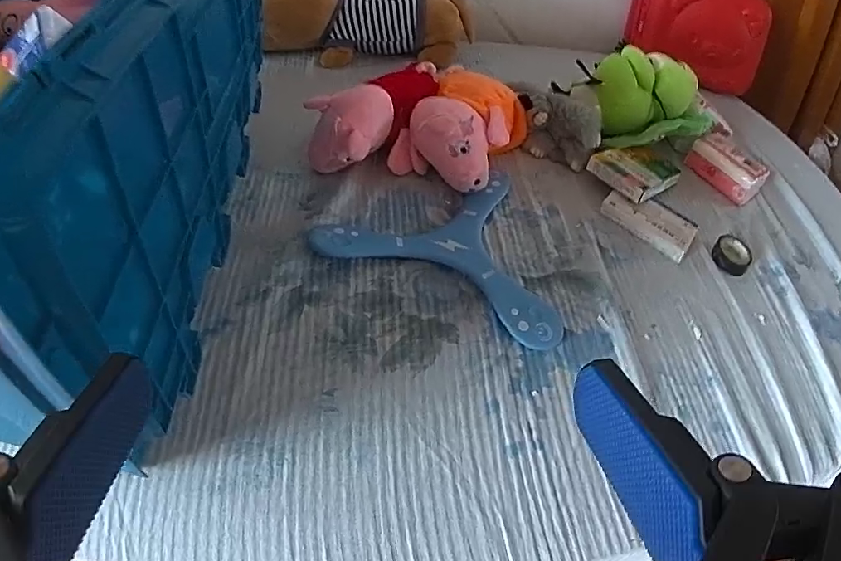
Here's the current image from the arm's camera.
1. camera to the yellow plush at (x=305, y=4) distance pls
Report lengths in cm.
77.7
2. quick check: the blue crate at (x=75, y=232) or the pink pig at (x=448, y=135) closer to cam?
blue crate
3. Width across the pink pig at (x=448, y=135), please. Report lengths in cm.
9.7
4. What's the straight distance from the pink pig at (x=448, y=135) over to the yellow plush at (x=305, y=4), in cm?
38.5
